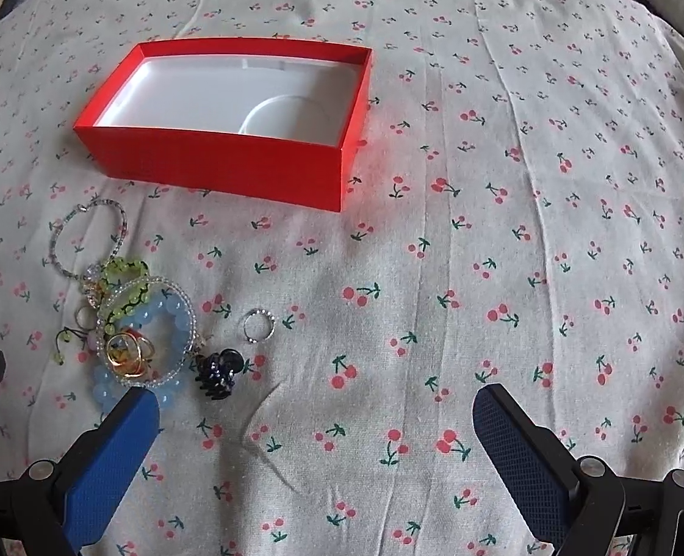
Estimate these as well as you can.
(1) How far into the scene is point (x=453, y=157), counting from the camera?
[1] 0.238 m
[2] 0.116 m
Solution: 1
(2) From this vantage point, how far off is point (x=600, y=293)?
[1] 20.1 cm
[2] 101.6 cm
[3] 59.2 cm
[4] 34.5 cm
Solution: 1
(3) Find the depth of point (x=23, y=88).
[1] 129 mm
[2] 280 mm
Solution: 2
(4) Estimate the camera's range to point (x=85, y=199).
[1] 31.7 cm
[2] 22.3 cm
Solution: 2
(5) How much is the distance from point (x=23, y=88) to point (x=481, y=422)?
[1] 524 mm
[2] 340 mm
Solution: 1
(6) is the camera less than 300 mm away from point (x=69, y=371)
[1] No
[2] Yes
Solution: 2
